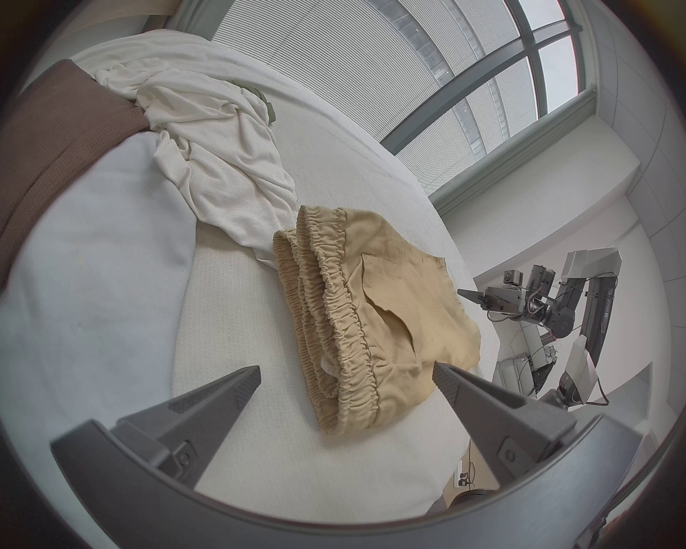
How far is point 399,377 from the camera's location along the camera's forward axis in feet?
0.39

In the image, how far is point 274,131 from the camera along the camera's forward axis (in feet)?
0.81

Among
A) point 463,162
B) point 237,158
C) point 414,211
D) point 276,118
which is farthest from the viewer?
point 463,162

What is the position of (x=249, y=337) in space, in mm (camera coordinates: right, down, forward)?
(-61, 41, 111)

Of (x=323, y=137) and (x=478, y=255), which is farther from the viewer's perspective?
(x=478, y=255)

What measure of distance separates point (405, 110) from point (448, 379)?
5.240 feet

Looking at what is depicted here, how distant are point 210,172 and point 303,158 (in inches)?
7.60

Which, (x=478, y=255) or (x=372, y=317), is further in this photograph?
(x=478, y=255)

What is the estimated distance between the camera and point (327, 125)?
1.453 ft

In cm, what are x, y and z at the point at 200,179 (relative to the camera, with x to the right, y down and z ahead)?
(-10.2, -6.9, 10.4)

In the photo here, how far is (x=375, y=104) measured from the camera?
0.95 meters

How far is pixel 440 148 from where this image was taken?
1217mm

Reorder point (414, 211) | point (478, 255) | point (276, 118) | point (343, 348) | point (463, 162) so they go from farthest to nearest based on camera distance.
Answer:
point (478, 255)
point (463, 162)
point (414, 211)
point (276, 118)
point (343, 348)

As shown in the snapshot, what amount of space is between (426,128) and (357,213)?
4.841 feet

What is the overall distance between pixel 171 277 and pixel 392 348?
0.16 m

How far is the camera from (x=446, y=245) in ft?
2.54

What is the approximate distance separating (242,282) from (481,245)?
2106 mm

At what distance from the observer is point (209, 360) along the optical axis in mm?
87

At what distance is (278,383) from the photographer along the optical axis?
0.352 feet

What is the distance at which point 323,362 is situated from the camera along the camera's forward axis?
11.2cm

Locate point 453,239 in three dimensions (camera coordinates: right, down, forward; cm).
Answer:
(118.9, -38.1, 178.1)

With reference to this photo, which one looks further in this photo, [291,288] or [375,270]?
[375,270]
